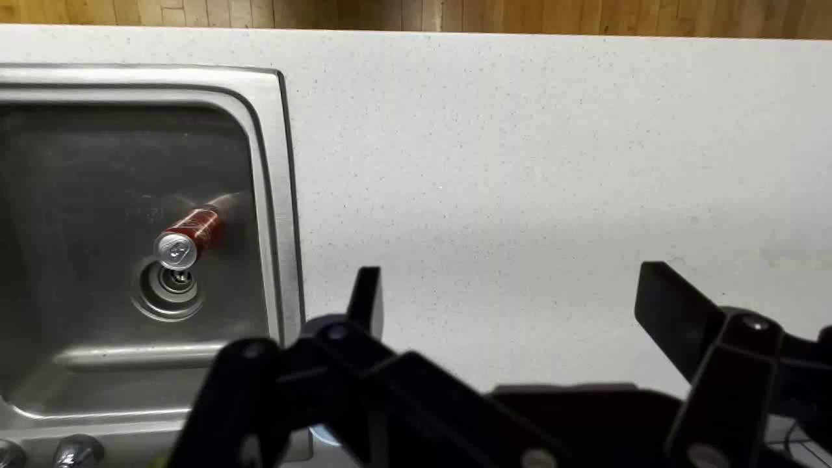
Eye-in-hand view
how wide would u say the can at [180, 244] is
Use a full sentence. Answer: The real width of the can at [180, 244] is roughly 5.5 centimeters.
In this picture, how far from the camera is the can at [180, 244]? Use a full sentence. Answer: The can at [180, 244] is at a depth of 61.6 centimeters.
